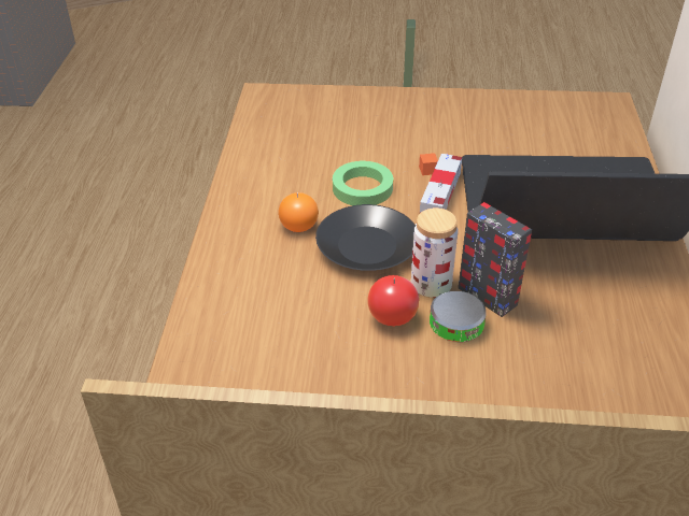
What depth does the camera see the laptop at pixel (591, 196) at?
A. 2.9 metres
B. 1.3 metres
B
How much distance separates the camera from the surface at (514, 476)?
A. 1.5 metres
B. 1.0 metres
B
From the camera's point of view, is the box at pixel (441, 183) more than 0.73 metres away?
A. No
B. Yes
B
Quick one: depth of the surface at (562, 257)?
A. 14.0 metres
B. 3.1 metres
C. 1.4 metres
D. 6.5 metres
C
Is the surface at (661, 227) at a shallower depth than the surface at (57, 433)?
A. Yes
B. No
A
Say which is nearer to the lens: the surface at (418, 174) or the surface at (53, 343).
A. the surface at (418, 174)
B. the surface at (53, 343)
A
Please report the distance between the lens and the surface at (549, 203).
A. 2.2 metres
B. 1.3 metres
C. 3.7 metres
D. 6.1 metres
B
